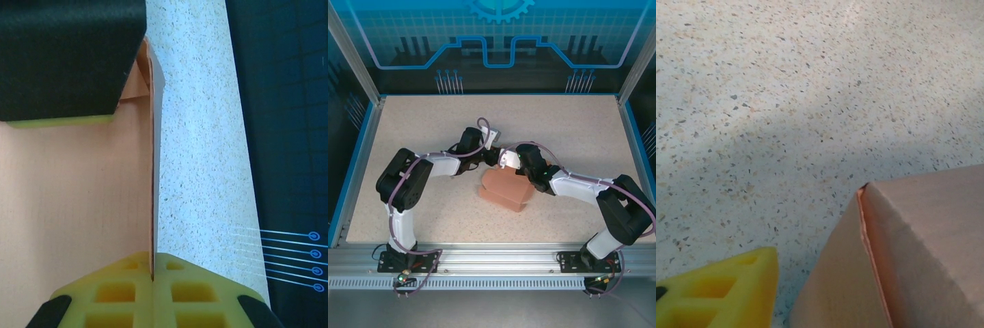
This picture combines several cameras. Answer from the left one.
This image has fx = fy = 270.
Prompt: Where along the depth axis is the dark block seen at (39, 54), counting from the camera (centimeters)? Leave out the unit.
Response: 5.9

Prompt: From where this photo was taken, how far away is point (229, 296) (centimeters)? Leave out the unit.
Response: 6.3

Prompt: What depth does the camera see point (257, 11) at (centimeters)? Leave out the unit.
Response: 41.9

Prompt: Depth to point (54, 108), please. Measure in centimeters. Leave out the unit.
Response: 8.5

Prompt: Distance of point (312, 158) from the lens (centimeters)? Leave out the unit.
Response: 44.6

Prompt: Let me know the depth of point (47, 290). Measure in centimeters. Leave out the unit.
Response: 14.6

Prompt: How far is point (219, 95) from me, looking through this camera (centimeters)? Leave out the unit.
Response: 38.9

Prompt: Can you tell how far point (11, 58) is from the camera (centimeters)? Leave out the unit.
Response: 5.9

